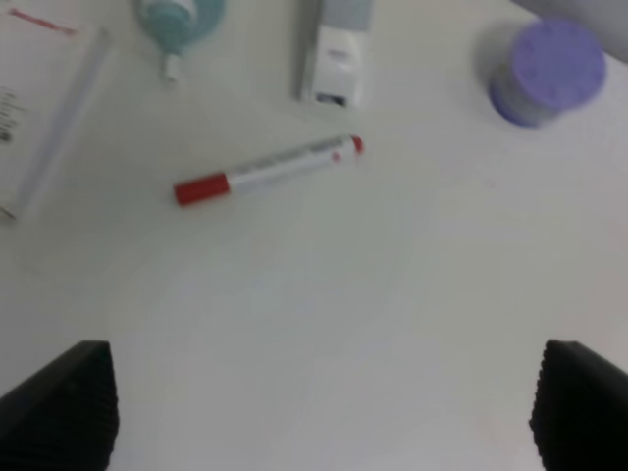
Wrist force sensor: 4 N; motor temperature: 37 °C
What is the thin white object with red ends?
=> It looks like a red marker pen.
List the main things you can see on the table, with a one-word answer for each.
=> Marker, container, box, nozzle, block
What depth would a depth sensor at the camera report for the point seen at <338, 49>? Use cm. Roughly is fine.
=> Maybe 38 centimetres.
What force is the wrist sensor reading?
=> The wrist force sensor reads 4 N.
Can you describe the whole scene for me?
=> Several small objects lie on a pale, smooth surface, mostly toward the top of the view. The lower part of the surface is empty, and two dark gripper fingers show at the bottom corners. The picture is a little blurry.
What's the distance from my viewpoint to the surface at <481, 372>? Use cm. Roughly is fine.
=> Estimated at 40 centimetres.
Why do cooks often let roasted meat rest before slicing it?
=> Resting helps the meat keep more of its juices when it is cut.
